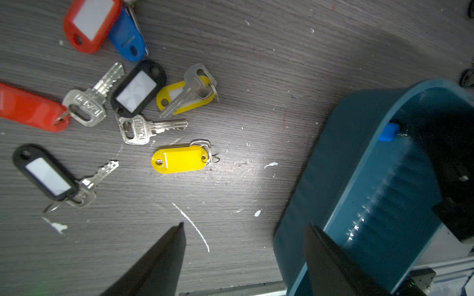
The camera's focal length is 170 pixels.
Q: The yellow-tagged key located at 170,91 — how much sideways and how much up or down to line up?
A: Go 0.057 meters left and 0.062 meters up.
Q: The black-tagged key located at 139,88 — how much sideways and how much up or down to line up?
A: Go 0.078 meters left and 0.066 meters up.
Q: The bare silver key located at 144,128 — how much sideways and how much up or down to line up?
A: Go 0.081 meters left and 0.036 meters up.
Q: The red-tagged key located at 91,16 — how much sideways and how much up or down to line up?
A: Go 0.094 meters left and 0.108 meters up.
Q: Distance from the jaw tips to the bare silver key located at 144,128 along the approach axis?
A: I'd say 0.067 meters.
Q: How much more forward travel do the fingers need to be level with the yellow-tagged key located at 170,91?
A: 0.076 meters in the pointing direction.
Q: fingertips to the red-tagged key located at 91,16, forward component along the approach axis only?
A: It's 0.065 meters.
